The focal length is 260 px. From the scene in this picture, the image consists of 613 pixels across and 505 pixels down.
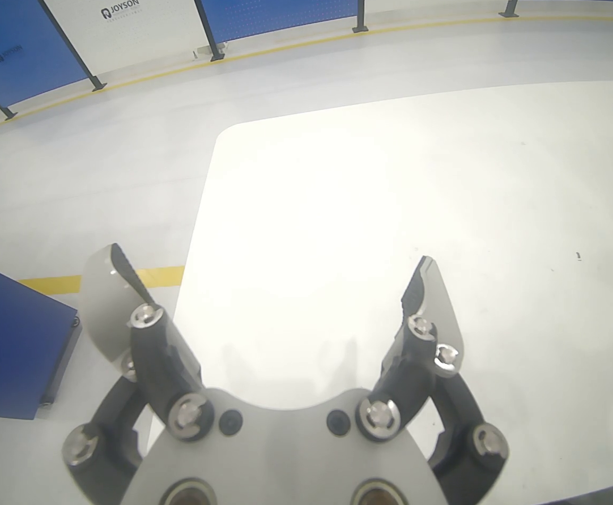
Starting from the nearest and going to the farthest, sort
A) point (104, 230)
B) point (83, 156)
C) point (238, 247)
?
point (238, 247) < point (104, 230) < point (83, 156)

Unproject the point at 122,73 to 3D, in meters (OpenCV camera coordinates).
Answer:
(-2.128, -2.073, 2.641)

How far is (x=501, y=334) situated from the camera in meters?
0.253

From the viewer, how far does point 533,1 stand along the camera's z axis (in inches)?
86.37

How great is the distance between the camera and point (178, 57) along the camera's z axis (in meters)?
2.580

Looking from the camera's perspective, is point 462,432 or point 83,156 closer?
point 462,432

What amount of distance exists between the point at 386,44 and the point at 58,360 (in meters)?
3.159

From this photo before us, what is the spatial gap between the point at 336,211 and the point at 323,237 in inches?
1.95

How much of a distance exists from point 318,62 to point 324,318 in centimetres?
259.1

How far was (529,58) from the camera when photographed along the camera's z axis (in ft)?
6.049

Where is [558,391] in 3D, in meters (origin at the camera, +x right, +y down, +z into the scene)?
(0.224, 0.124, 0.221)

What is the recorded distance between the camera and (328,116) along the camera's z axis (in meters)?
0.499

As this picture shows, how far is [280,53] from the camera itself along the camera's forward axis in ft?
7.968

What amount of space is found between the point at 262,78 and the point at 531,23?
8.692 ft

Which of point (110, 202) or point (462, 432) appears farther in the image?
point (110, 202)

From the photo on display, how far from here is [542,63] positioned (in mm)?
1786

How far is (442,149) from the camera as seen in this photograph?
0.409m

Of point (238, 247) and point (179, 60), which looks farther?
point (179, 60)

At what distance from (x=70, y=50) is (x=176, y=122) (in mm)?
1955

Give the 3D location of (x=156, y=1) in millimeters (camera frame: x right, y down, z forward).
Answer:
(-1410, -2380, 2095)

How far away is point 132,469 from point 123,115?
2.985 m

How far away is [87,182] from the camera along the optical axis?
1.629 metres

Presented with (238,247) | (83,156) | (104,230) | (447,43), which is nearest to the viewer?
(238,247)
